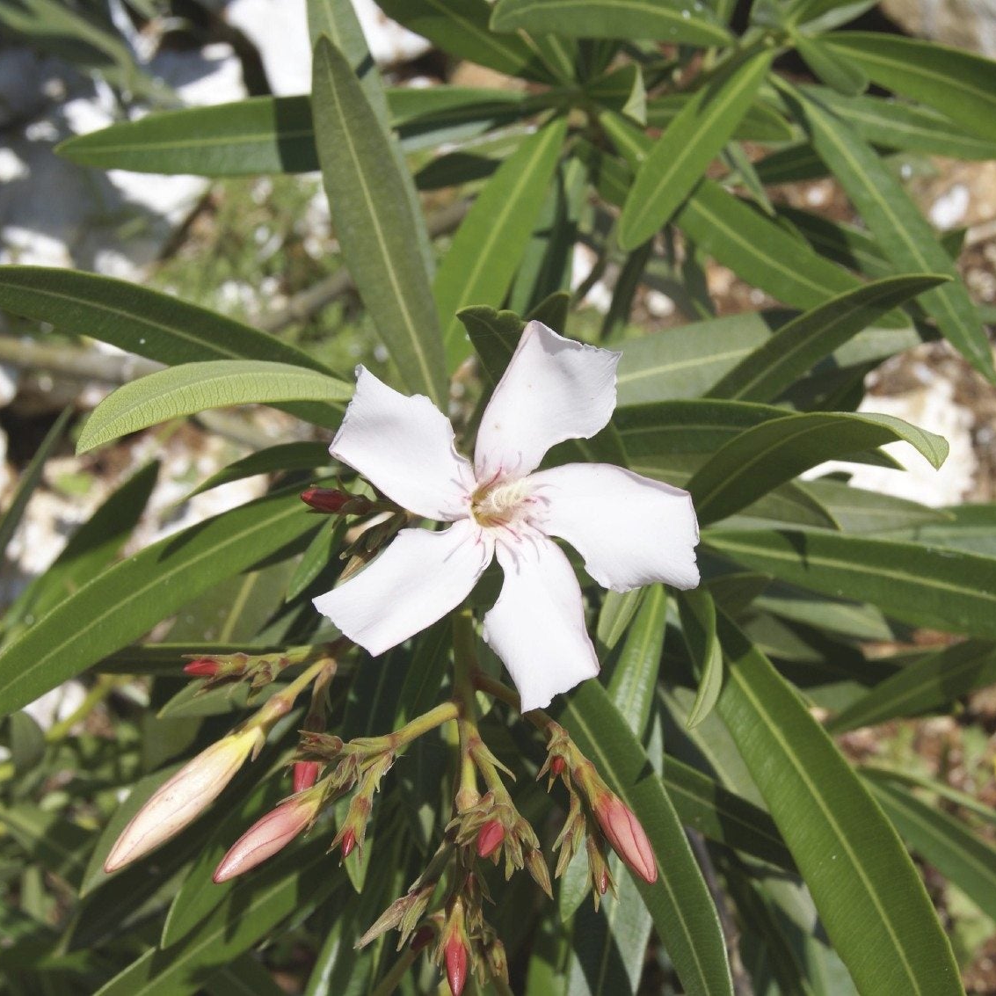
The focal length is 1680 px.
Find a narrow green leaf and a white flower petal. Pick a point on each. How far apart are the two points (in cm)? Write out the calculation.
Narrow green leaf: at (279, 131), depth ≈ 26.7 cm
White flower petal: at (539, 622), depth ≈ 19.8 cm
Offset across the image ≈ 8.3 cm
Depth offset = 26.7 − 19.8 = 6.9 cm
Total distance = √(offset across the image² + depth offset²) = √(8.3² + 6.9²) = 10.8 cm
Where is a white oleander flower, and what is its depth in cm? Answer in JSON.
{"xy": [509, 515], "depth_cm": 20.9}
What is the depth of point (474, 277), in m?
0.26
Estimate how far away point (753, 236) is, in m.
0.27
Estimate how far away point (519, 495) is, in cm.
21.0
